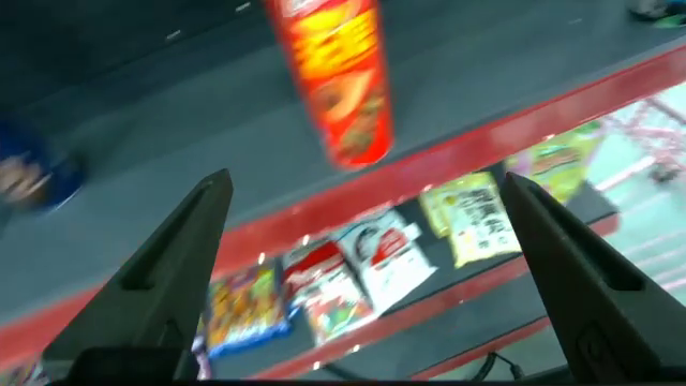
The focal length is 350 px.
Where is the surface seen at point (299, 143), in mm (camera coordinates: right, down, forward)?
(-42, -57, 363)

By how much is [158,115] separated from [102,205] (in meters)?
0.14

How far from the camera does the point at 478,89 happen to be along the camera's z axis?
35.3 cm

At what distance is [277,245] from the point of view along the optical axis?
330mm

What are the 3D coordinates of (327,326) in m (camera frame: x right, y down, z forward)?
(-0.024, 0.231, 0.642)

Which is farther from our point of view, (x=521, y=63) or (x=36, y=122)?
(x=36, y=122)

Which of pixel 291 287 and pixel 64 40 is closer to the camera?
pixel 64 40

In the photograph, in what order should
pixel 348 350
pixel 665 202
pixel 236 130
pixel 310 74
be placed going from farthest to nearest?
pixel 665 202, pixel 348 350, pixel 236 130, pixel 310 74

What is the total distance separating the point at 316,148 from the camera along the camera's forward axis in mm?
351

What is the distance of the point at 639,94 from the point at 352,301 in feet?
1.65

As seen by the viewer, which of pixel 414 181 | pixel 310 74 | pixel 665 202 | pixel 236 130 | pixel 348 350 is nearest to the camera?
pixel 310 74

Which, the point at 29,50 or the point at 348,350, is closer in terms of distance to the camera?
the point at 29,50

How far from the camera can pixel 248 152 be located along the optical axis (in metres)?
0.38

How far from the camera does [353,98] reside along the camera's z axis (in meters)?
0.26

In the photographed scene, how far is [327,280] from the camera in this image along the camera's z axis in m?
0.66

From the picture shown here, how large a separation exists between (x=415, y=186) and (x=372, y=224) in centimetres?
37.2

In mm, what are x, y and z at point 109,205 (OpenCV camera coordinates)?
(-247, 7, 380)

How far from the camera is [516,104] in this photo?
1.088 ft

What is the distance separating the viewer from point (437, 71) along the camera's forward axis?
382 millimetres

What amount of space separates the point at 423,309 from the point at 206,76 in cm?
53.6

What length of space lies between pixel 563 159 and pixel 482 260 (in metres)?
0.23

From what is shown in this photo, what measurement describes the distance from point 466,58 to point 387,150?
6.31 inches

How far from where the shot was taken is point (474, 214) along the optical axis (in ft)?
2.28
